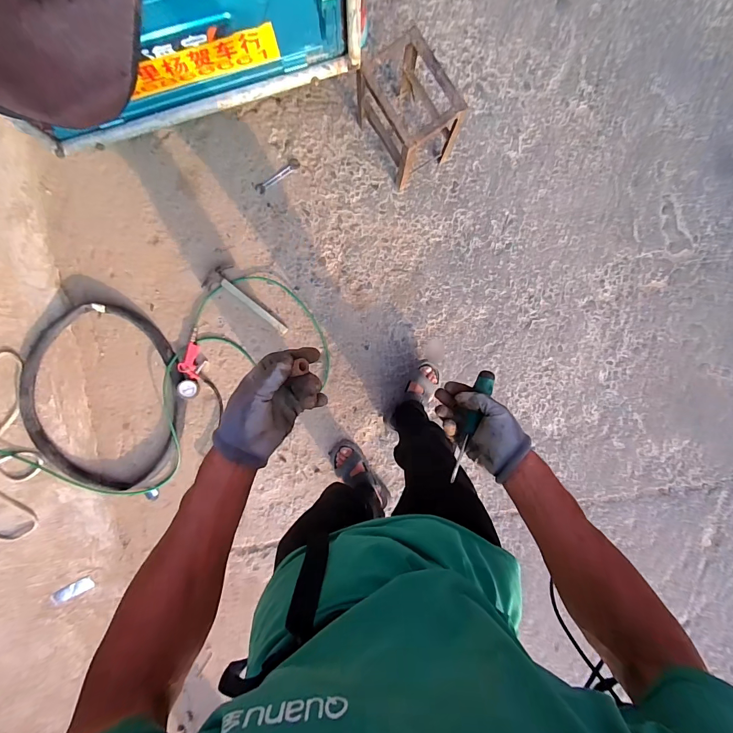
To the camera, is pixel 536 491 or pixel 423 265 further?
pixel 423 265

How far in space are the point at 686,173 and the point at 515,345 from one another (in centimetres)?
86.5

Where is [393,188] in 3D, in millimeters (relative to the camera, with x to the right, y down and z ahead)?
(101, -634, 1312)

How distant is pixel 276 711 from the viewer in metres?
0.22

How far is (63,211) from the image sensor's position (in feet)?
4.45

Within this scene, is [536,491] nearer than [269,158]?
Yes

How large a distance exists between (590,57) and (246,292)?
148.6cm

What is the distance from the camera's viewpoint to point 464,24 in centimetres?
129.0

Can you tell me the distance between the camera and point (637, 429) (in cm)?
134.7

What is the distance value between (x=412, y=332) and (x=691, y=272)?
1.06 meters

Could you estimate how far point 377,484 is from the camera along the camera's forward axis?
1.30 meters

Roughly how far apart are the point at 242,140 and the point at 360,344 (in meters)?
0.83

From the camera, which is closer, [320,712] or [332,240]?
[320,712]

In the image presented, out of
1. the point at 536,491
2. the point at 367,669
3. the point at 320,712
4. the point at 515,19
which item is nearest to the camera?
the point at 320,712

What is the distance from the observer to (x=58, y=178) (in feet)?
4.43

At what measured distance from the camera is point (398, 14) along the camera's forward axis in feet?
4.28

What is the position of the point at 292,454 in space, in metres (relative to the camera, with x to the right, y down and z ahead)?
(-0.267, 0.325, 1.356)

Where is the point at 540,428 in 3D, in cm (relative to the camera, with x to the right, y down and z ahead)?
(65.9, 23.1, 134.5)

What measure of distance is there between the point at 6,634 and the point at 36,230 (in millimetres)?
1386

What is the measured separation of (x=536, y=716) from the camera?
0.22 m

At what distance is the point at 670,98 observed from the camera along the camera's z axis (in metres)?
1.26

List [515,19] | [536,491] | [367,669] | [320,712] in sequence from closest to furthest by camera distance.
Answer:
[320,712], [367,669], [536,491], [515,19]

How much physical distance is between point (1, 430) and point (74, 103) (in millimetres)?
1093
